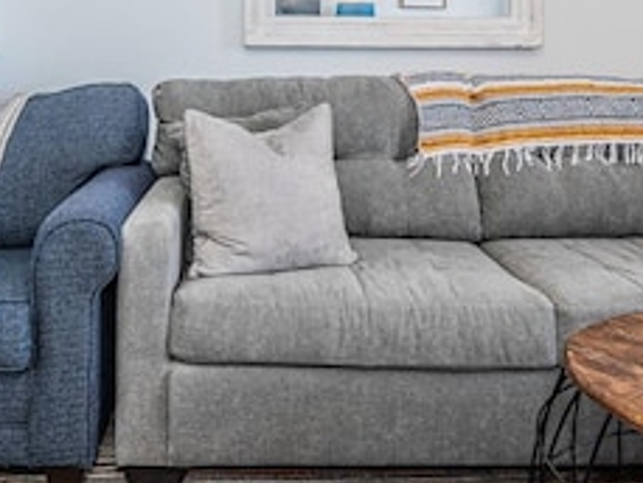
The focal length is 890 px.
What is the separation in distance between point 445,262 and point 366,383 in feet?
1.40

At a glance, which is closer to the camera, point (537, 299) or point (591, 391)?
point (591, 391)

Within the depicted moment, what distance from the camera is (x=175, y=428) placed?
2004 millimetres

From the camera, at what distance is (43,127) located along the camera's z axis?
2.50m

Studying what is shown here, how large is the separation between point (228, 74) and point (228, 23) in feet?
0.62

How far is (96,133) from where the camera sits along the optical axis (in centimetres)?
247

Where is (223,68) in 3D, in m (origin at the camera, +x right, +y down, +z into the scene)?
(-0.37, -0.65, 3.26)

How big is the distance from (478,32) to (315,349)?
1781 mm

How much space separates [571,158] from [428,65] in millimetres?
879

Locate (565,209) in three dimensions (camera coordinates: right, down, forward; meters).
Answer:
(0.71, -0.10, 2.63)

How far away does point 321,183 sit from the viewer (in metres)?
2.24

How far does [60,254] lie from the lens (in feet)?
6.17

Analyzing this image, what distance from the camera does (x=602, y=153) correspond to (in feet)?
8.77

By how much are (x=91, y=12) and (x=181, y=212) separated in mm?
1338

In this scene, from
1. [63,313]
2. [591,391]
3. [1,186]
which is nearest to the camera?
[591,391]

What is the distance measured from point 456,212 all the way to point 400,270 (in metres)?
0.50

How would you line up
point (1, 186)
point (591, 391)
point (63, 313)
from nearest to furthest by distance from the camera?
point (591, 391)
point (63, 313)
point (1, 186)

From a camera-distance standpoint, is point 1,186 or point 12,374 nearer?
point 12,374

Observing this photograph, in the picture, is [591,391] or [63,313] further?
[63,313]

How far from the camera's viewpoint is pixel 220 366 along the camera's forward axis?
2.00 meters

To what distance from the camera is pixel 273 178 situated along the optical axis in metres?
2.17

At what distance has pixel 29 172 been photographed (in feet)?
8.00

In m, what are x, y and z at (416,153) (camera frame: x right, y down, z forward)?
(0.28, -0.27, 2.65)
